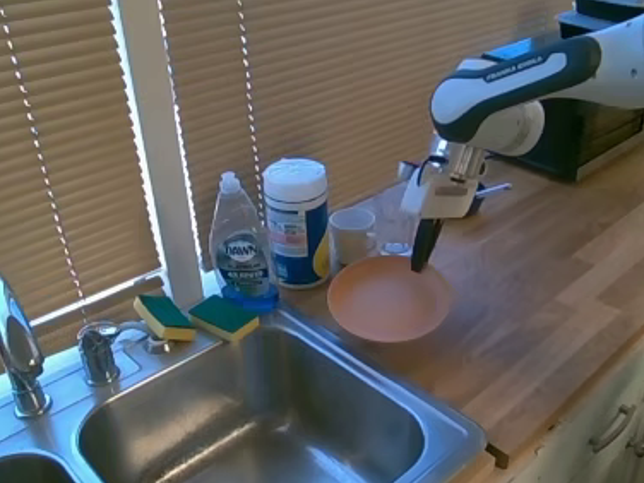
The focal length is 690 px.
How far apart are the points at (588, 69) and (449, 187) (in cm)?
33.3
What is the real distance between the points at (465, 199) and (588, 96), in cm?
35.1
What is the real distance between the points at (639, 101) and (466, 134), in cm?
21.8
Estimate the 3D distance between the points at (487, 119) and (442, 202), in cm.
20.2
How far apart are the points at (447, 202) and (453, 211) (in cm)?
3.5
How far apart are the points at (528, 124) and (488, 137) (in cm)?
6.5
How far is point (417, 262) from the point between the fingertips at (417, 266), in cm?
1.2
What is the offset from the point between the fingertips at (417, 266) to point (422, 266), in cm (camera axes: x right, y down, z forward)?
0.7, 0.0, -1.1
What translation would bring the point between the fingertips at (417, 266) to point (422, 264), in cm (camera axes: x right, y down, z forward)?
0.7, -0.3, -1.3
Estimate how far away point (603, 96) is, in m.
0.831
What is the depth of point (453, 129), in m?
0.932
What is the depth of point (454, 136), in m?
0.939
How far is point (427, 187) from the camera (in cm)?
101.9
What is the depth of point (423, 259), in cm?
112.4
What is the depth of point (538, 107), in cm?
98.4
